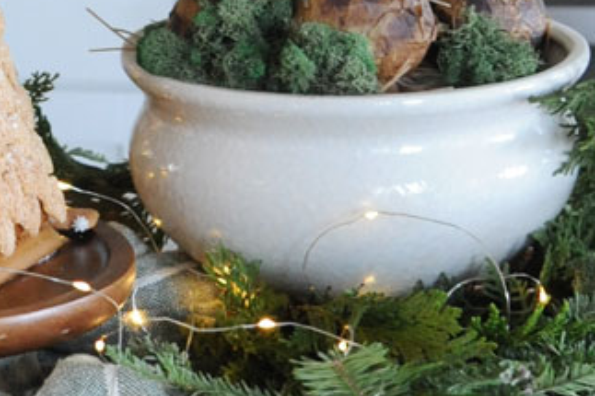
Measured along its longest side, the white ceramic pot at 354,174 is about 0.20 meters.
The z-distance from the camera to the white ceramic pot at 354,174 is 1.45 meters.
